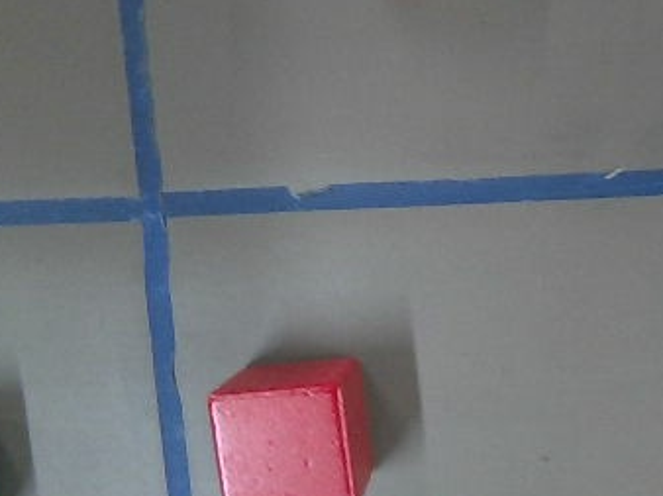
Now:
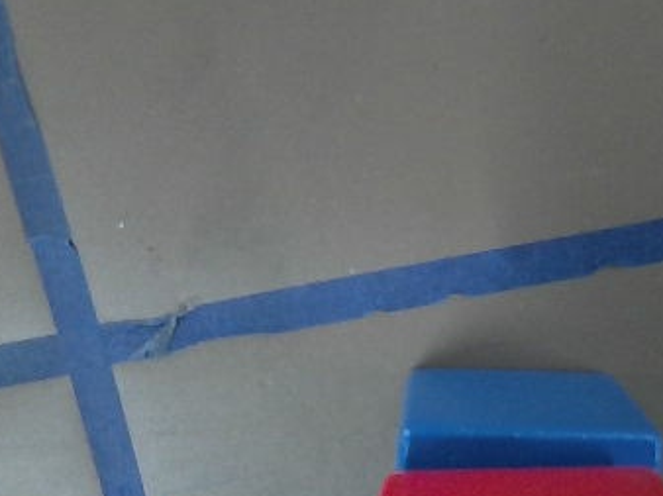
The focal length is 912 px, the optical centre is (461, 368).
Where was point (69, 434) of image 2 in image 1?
out of view
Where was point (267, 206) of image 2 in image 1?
out of view
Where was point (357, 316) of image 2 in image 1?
out of view
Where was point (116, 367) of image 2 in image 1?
out of view
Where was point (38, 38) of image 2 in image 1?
out of view
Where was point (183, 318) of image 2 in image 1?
out of view
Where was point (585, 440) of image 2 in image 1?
out of view
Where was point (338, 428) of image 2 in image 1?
out of view
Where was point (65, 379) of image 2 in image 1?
out of view
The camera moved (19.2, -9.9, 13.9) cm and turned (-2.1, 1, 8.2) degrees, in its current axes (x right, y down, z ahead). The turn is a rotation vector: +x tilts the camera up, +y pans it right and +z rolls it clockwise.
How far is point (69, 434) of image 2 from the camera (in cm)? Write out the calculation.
Match in image 1: out of view, so can't triangulate
Estimated depth ≈ 21.6 cm
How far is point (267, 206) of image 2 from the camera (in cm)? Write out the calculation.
Match in image 1: out of view, so can't triangulate
Estimated depth ≈ 20.5 cm
